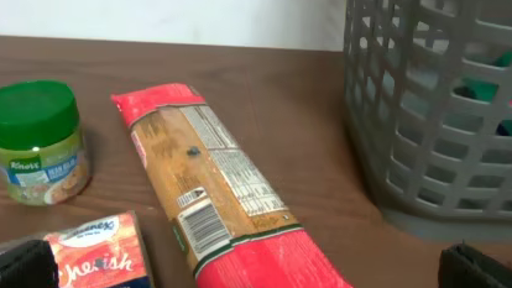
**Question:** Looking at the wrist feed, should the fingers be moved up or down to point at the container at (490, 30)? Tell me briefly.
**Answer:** In the picture, up.

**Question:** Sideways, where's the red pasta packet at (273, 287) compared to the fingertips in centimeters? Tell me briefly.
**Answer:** Something like 1.6 centimeters to the right.

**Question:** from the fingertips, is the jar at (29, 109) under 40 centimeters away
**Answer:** Yes.

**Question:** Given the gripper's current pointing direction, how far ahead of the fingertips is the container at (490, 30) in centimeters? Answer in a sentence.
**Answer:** It's 13.7 centimeters.

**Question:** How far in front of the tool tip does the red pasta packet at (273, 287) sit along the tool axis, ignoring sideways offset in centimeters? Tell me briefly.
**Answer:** About 10.1 centimeters along the axis.

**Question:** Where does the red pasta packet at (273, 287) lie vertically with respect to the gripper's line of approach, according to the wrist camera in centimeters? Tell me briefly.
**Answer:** 12.2 centimeters down.

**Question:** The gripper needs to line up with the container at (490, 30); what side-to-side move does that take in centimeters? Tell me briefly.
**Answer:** Around 12.7 centimeters to the right.

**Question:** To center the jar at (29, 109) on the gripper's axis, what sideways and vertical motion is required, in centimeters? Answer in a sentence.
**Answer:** It's 15.9 centimeters to the left and 4.7 centimeters down.

